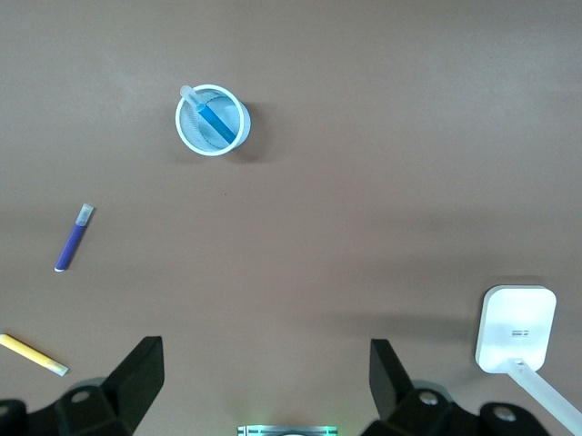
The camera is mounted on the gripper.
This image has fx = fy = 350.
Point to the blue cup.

column 192, row 138

